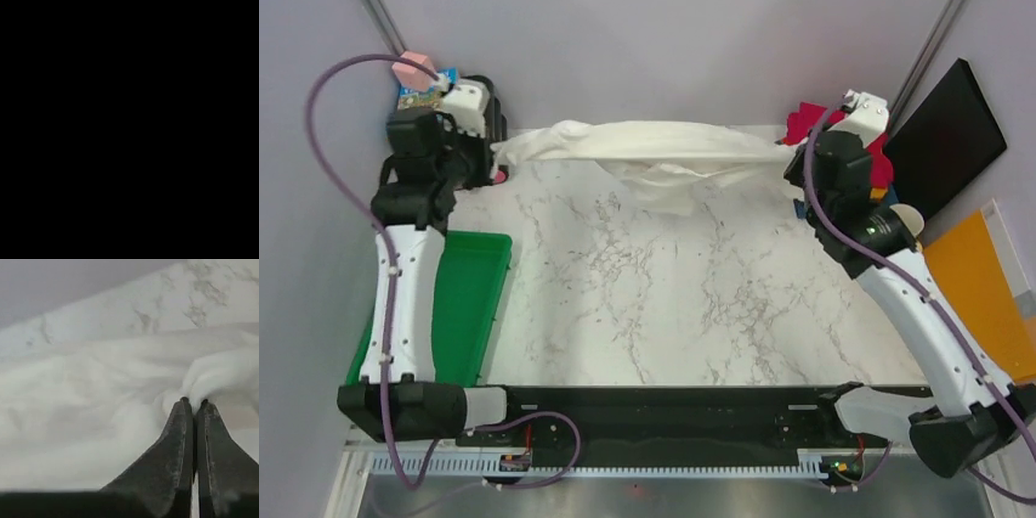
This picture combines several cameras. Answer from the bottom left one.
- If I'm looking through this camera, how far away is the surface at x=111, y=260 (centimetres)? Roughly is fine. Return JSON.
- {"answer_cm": 64}
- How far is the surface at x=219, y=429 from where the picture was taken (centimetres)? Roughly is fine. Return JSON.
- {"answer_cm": 12}
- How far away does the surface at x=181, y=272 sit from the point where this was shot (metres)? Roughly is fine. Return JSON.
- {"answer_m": 0.65}
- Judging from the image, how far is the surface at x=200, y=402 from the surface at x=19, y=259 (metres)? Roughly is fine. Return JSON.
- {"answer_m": 0.55}
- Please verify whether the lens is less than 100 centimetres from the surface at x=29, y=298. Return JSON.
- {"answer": true}
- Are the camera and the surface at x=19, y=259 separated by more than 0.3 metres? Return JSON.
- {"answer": true}
